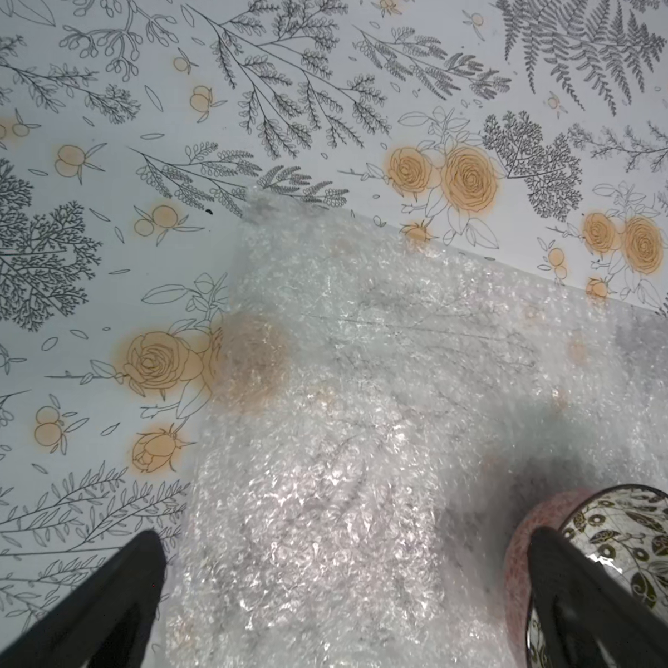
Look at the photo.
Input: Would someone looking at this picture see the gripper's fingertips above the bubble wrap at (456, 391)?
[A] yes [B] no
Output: B
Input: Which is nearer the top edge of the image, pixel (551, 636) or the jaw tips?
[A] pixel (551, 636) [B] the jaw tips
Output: B
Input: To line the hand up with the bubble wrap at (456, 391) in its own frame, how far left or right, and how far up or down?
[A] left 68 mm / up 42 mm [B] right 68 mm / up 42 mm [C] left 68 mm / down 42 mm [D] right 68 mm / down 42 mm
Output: D
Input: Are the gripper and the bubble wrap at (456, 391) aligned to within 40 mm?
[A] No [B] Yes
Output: A
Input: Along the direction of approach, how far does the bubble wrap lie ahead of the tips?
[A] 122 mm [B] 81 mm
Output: A
